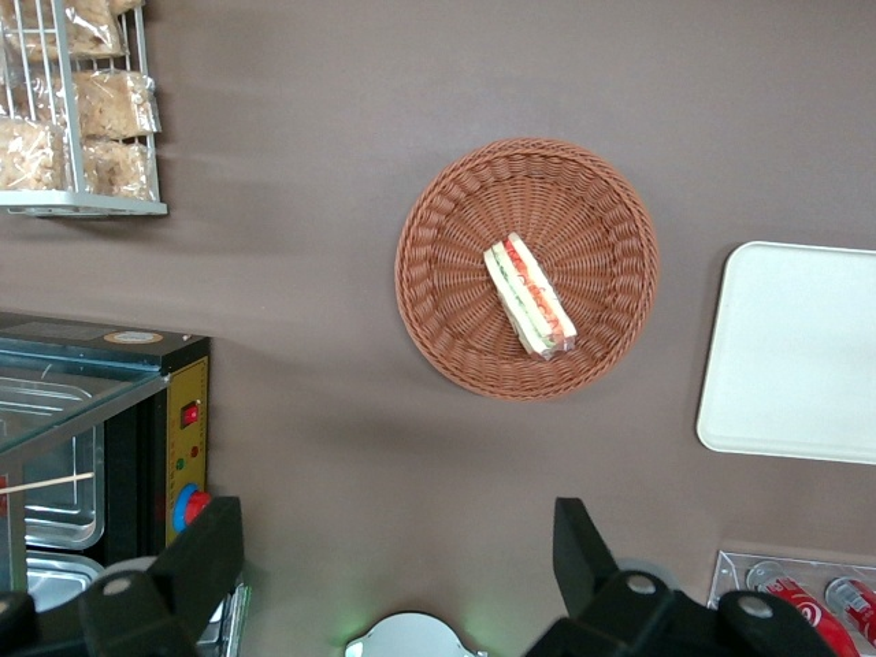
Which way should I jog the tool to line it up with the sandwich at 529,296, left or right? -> Should be right.
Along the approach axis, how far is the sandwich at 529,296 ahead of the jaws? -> Something like 16.1 inches.
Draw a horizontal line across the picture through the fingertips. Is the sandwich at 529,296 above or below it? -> In the picture, the sandwich at 529,296 is above the fingertips.
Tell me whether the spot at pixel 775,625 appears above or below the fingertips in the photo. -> In the photo, the spot at pixel 775,625 is below the fingertips.
